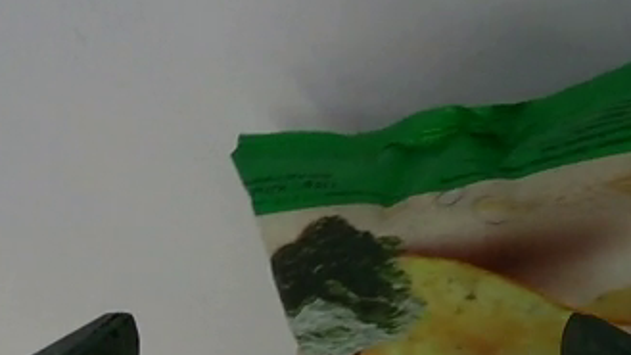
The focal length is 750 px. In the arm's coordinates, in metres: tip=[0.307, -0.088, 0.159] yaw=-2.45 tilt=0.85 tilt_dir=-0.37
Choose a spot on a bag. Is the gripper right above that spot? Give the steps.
Bag: at (438, 240)
Going straight down, the gripper lands at: (468, 270)
Error right in the picture ≈ -0.010 m
Error up in the picture ≈ 0.007 m
Picture right, in the arm's axes = (cos(yaw), sin(yaw)) = (cos(-2.45), sin(-2.45)) = (-0.770, -0.638)
Picture up, in the arm's axes = (-sin(yaw), cos(yaw)) = (0.638, -0.770)
Move = error right × picture right + error up × picture up = -0.010 × (-0.770, -0.638) + 0.007 × (0.638, -0.770) = (0.012, 0.001) m
Goal = tip + move = (0.307, -0.088) + (0.012, 0.001) = (0.319, -0.087) m
Length of the move = √(0.012² + 0.001²) = 0.012 m
Lined up (within 0.02 m)? 0.012 < 0.02, so yes
